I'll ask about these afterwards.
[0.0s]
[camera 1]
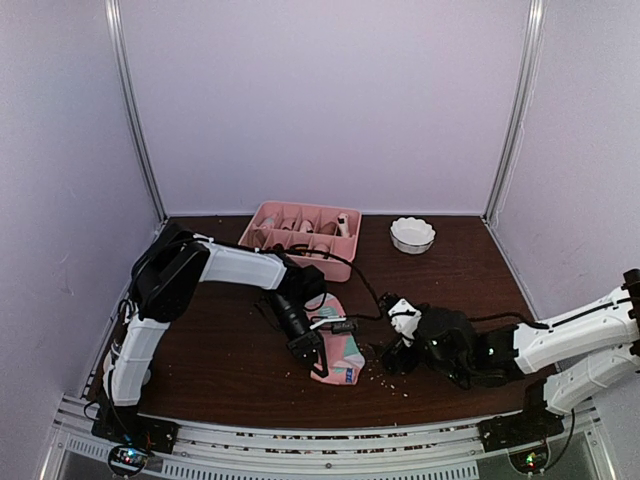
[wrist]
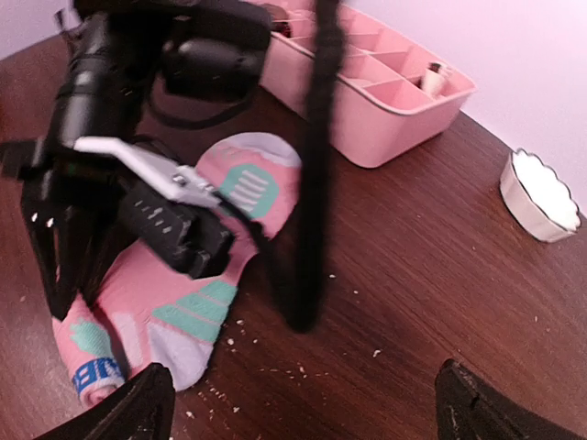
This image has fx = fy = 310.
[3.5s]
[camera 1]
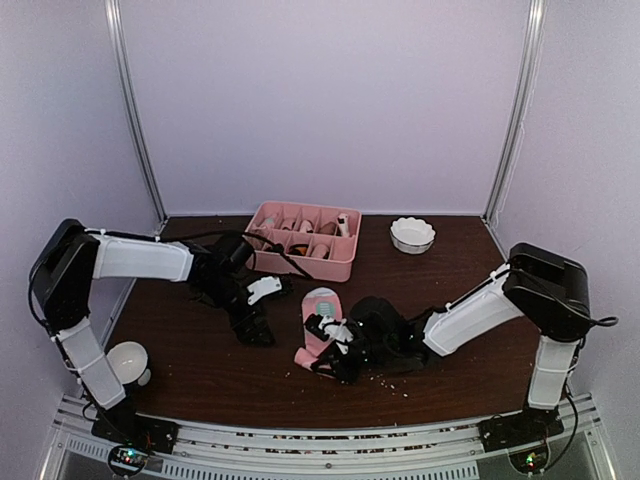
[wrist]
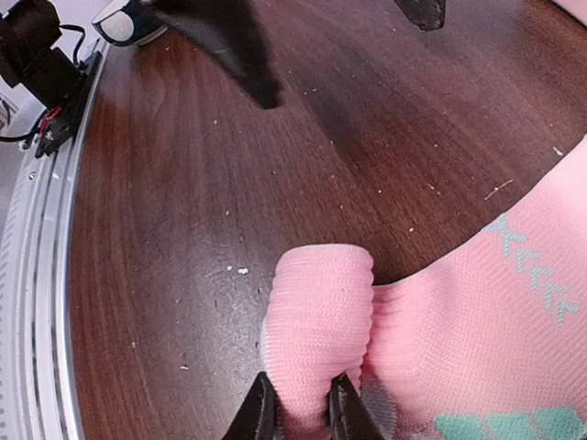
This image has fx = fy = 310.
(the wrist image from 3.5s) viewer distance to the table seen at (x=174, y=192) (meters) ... 0.161
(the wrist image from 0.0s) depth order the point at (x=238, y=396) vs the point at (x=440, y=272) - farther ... point at (x=440, y=272)
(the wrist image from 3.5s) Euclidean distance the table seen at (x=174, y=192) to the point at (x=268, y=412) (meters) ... 0.127
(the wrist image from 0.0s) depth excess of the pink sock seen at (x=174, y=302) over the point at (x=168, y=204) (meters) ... 0.061
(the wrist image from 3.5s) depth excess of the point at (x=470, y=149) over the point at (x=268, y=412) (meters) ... 0.049
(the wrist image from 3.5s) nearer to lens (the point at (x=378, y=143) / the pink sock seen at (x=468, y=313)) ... pink sock seen at (x=468, y=313)
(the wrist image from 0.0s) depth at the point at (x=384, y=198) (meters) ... 0.297
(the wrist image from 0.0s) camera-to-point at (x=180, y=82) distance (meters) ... 0.169
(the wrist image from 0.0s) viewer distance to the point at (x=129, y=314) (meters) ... 0.168
